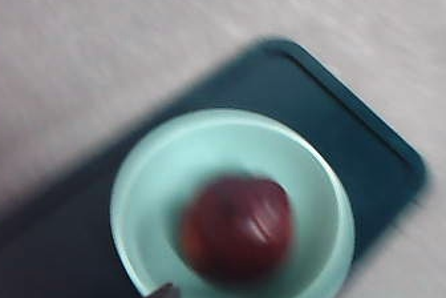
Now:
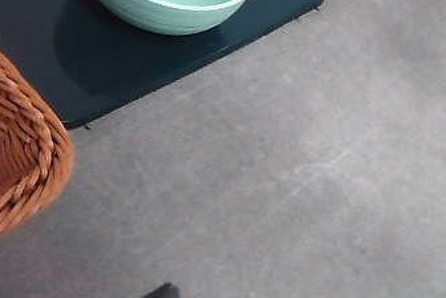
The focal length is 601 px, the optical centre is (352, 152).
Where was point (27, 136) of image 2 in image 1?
out of view
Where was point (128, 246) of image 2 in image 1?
out of view
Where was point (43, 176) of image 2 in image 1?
out of view
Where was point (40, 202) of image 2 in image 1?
out of view
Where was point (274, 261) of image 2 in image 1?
out of view
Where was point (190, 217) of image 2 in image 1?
out of view
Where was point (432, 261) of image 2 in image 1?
out of view
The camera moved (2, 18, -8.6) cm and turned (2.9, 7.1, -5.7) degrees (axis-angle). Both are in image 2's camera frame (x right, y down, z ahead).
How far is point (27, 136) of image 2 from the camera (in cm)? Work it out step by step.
Match in image 1: out of view, so can't triangulate
Depth ≈ 28.6 cm
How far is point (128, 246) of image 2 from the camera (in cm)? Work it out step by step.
Match in image 1: out of view, so can't triangulate
Depth ≈ 33.8 cm
